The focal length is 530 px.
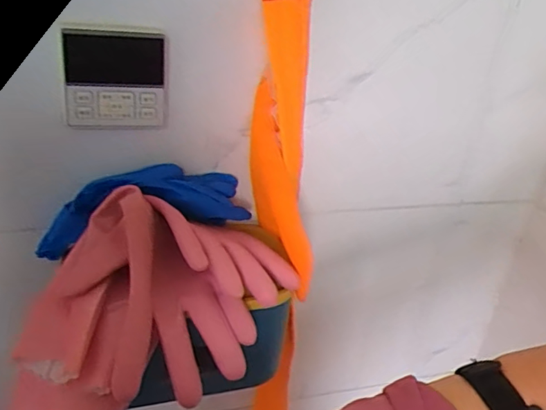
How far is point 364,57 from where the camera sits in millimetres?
509

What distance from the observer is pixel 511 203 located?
2.178ft

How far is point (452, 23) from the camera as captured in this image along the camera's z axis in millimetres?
519

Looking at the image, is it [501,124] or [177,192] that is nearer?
[177,192]

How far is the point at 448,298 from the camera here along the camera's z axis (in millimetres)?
698

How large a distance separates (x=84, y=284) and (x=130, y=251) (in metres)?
0.044

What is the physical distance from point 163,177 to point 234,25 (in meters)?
0.157

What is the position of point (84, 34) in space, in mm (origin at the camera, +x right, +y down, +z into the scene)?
(-159, -144, 446)

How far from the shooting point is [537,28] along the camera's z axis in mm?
556

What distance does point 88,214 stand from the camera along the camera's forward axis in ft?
1.539

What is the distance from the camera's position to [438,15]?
0.505 metres

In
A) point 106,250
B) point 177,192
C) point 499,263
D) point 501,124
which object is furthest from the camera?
point 499,263

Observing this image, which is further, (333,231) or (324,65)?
(333,231)

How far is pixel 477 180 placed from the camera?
2.081 feet

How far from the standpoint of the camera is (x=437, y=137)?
0.594 metres

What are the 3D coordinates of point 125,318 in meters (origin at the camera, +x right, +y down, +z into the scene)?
(-0.117, 0.091, 0.421)

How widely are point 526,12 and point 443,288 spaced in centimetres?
34.1

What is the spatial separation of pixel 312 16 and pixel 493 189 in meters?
0.327

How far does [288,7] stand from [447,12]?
0.163m

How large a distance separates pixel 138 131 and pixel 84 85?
0.208ft

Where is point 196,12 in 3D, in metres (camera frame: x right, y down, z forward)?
(-0.056, -0.142, 0.390)

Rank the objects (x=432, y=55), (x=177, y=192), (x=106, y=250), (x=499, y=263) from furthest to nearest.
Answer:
(x=499, y=263) > (x=432, y=55) > (x=177, y=192) > (x=106, y=250)

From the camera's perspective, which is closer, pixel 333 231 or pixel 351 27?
pixel 351 27
